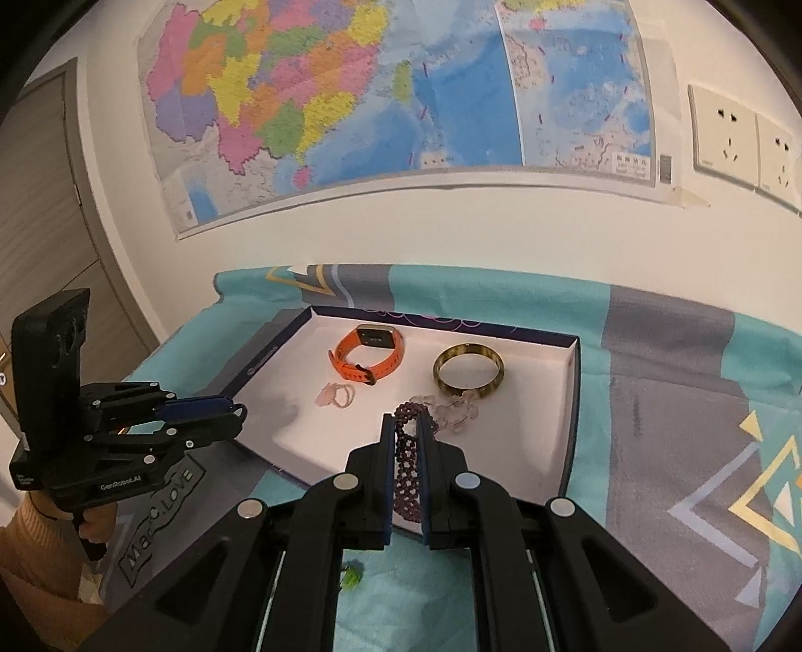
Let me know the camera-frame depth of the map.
Approx. 28.6 centimeters

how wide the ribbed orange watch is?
Approx. 6.9 centimeters

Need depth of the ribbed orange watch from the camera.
Approx. 30.7 centimeters

